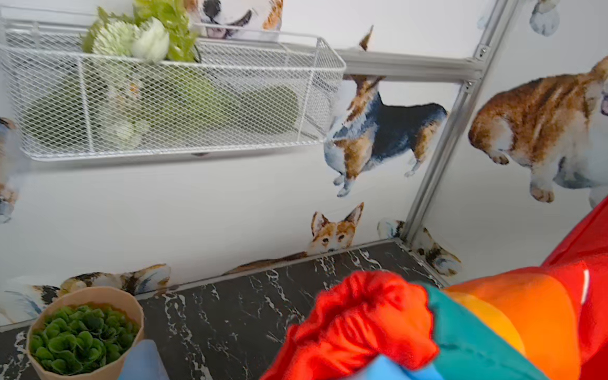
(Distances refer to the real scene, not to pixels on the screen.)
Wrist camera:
the spot at <100, 176> to the spot at <484, 7> straight line = 727 mm
the spot at <191, 298> distance to camera = 653 mm
the spot at <245, 342> or the spot at <100, 176> in front = the spot at <100, 176>
